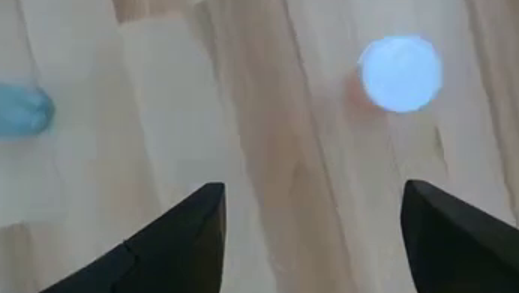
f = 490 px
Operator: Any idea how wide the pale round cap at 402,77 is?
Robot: 0.026 meters
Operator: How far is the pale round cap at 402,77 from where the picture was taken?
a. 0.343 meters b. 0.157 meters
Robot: b.
